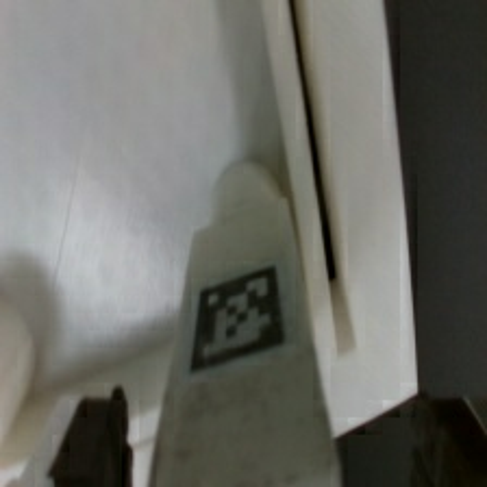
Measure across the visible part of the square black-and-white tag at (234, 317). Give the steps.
Physical size ≈ 1.9 cm
Edge pixels: (196, 330), (279, 304)
Apparent size = √((279 − 196)² + (330 − 304)²) = 87 px
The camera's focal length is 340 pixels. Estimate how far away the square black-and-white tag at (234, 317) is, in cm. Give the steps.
Depth = focal length × physical size / apparent size = 340 × 1.9 / 87 = 7.4 cm
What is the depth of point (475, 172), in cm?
13.7
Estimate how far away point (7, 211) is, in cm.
13.5
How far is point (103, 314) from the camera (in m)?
0.15
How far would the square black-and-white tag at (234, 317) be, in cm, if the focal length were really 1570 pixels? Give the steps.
Depth = focal length × physical size / apparent size = 1570 × 1.9 / 87 = 34.3 cm
